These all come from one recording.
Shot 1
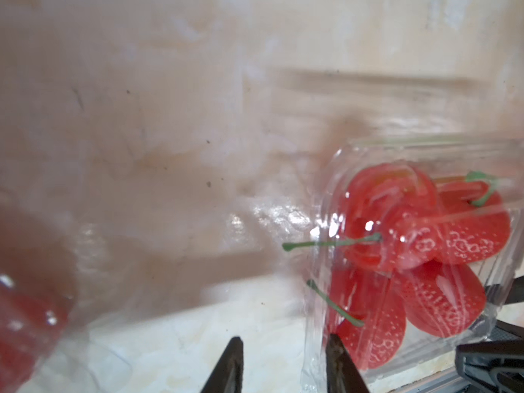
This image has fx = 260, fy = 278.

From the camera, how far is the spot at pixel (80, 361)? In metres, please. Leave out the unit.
0.100
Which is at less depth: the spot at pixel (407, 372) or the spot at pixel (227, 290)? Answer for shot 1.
spot at pixel (227, 290)
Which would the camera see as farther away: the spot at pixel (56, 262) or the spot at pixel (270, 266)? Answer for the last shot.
spot at pixel (270, 266)
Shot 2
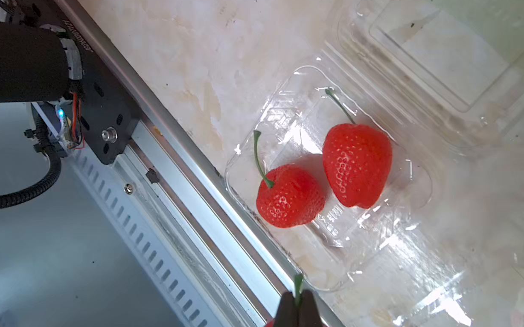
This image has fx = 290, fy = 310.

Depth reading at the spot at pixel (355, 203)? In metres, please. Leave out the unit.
0.150
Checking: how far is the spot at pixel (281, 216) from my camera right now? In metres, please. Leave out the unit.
0.174
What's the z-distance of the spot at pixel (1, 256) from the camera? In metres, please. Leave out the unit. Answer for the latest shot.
0.458
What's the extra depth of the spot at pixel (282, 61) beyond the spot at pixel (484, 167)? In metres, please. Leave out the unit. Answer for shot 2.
0.046
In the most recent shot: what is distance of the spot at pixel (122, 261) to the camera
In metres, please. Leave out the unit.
0.320
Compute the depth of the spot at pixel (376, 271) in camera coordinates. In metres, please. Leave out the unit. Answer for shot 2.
0.185
